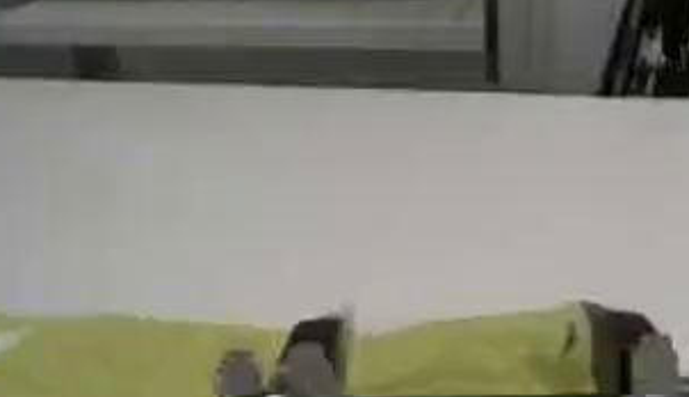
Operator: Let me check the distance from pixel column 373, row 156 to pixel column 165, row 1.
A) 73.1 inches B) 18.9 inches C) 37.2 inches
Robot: C)
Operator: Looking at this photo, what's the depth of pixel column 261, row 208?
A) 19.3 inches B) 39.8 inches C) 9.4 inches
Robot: A)
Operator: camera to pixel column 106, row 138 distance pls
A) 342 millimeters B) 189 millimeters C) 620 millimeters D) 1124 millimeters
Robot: C)
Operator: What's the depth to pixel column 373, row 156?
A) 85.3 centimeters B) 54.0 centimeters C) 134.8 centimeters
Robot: B)
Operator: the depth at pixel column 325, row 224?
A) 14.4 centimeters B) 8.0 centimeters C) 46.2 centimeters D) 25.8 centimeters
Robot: C)
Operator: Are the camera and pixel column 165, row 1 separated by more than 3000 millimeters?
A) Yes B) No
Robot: B)
